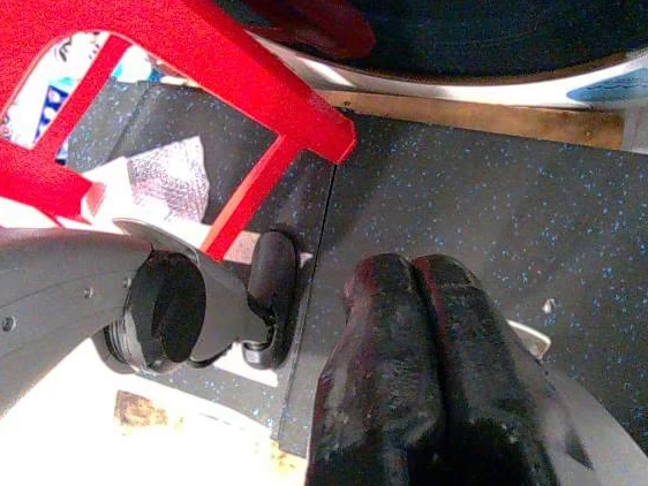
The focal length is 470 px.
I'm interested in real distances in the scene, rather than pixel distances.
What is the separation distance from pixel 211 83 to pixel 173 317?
0.662ft

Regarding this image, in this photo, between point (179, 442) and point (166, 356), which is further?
point (179, 442)

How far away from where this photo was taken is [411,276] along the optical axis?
8.2 cm

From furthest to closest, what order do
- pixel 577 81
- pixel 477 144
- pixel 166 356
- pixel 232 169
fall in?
pixel 232 169 > pixel 477 144 > pixel 577 81 > pixel 166 356

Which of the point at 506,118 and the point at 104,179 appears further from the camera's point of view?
the point at 104,179

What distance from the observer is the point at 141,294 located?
277mm

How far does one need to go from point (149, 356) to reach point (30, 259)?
0.11 m

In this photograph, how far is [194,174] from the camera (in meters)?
0.69

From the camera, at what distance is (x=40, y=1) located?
0.27 metres

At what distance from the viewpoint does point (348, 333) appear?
71 mm

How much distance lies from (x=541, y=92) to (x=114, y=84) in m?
0.62

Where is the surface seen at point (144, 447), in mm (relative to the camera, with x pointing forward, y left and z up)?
(745, 287, -328)

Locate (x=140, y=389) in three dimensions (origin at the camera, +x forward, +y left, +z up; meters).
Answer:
(0.698, 0.275, -0.220)

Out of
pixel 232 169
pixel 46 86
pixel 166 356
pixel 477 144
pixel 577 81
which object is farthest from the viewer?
pixel 46 86

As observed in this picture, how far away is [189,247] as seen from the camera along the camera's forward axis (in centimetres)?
34.8

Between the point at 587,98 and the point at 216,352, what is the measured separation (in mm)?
532

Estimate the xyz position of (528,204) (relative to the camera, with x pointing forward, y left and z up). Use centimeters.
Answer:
(56.8, -25.4, 4.8)

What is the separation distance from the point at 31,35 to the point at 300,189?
0.40 metres

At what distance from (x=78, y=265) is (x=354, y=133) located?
0.45 meters

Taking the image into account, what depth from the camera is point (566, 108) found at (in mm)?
616

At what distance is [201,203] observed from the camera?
0.69 m

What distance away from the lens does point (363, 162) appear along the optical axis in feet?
2.04

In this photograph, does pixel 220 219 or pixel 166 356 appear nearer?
pixel 166 356
